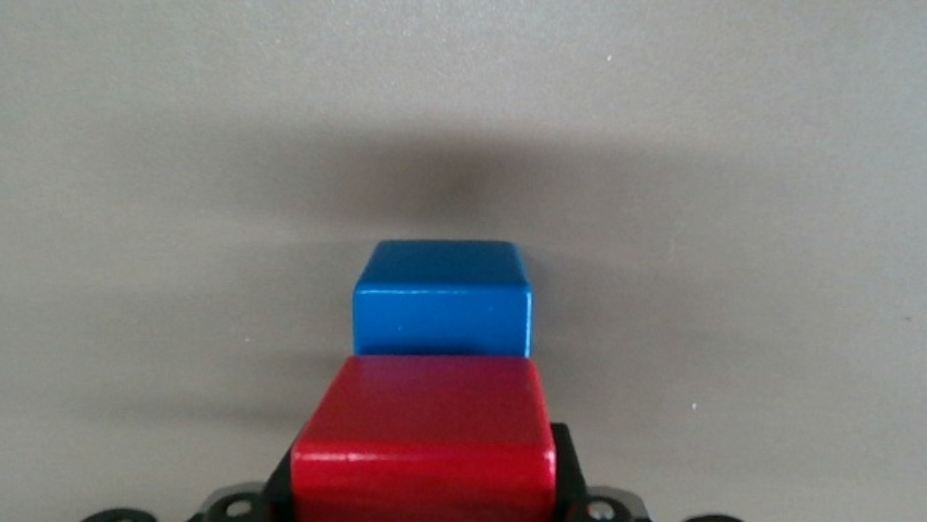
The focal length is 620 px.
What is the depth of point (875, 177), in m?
0.214
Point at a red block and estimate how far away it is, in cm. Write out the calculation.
Pixel: (425, 452)
Opposite edges: (292, 483), (554, 483)
Size in pixels = 554 - 292 = 262 px
True size ≈ 5.0 cm
Depth = focal length * true size / size in pixels = 620 * 5.0 / 262 = 11.8 cm
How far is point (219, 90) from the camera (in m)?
0.199
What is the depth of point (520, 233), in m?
0.214
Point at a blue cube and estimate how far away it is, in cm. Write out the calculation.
Pixel: (447, 299)
Opposite edges: (355, 298), (532, 298)
Size in pixels = 532 - 355 = 177 px
True size ≈ 4.9 cm
Depth = focal length * true size / size in pixels = 620 * 4.9 / 177 = 17.2 cm
